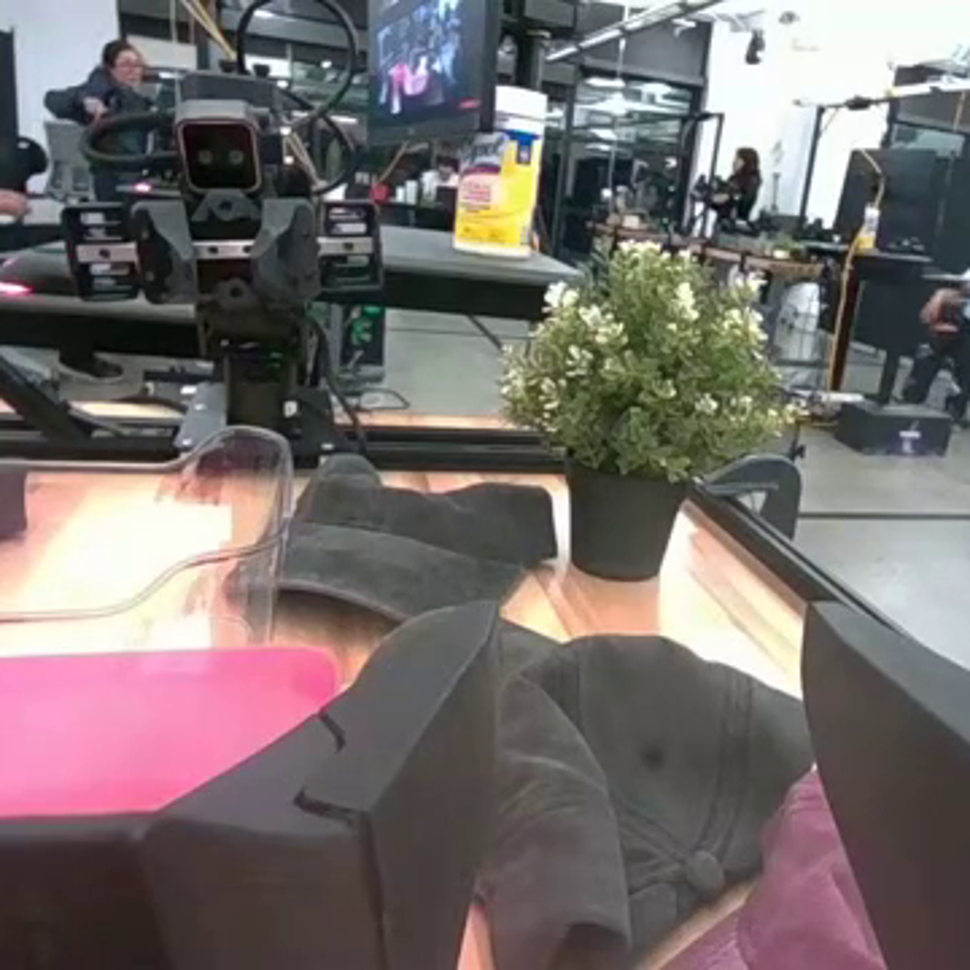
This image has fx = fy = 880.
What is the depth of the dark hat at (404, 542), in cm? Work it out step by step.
True size ~ 15.6 cm
Endpoints: (292, 523), (534, 565)
Apparent size = sqrt((534 - 292)**2 + (565 - 523)**2) = 246 px
Depth = focal length * true size / apparent size = 880 * 15.6 / 246 = 55.8 cm
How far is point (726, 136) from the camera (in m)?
5.15
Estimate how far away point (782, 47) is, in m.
4.94
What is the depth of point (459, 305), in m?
1.09
